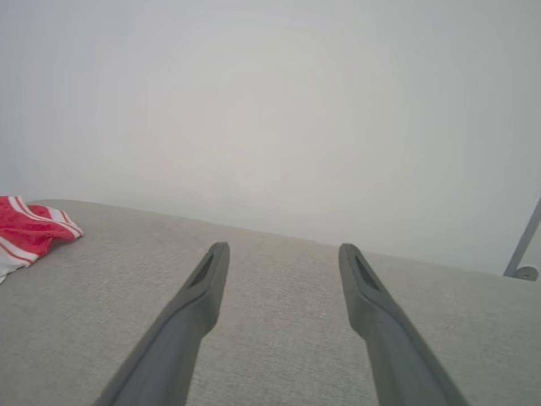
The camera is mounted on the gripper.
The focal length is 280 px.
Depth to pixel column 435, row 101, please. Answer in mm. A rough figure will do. 418 mm
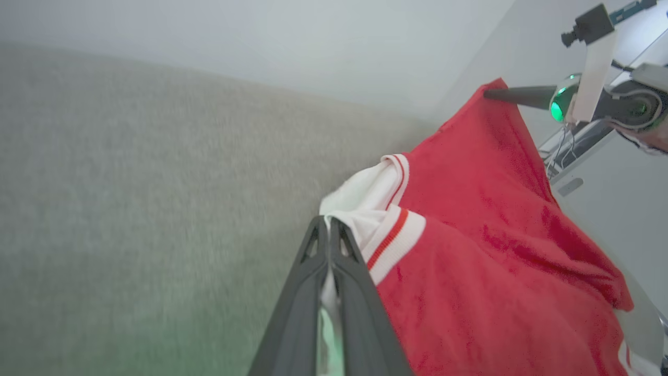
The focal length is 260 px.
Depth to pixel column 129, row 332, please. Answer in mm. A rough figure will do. 101 mm
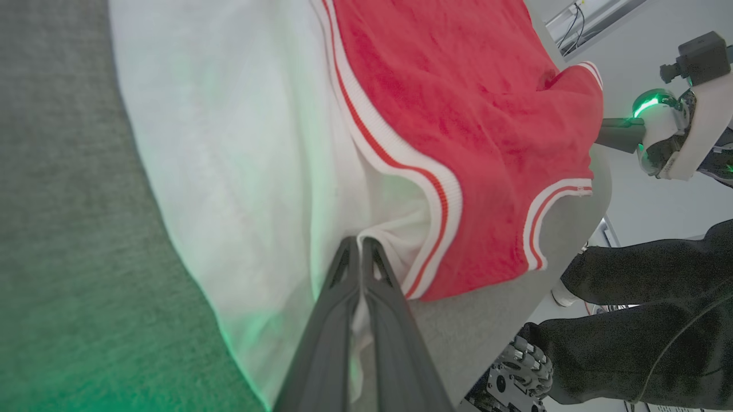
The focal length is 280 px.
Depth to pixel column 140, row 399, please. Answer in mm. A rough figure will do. 64 mm
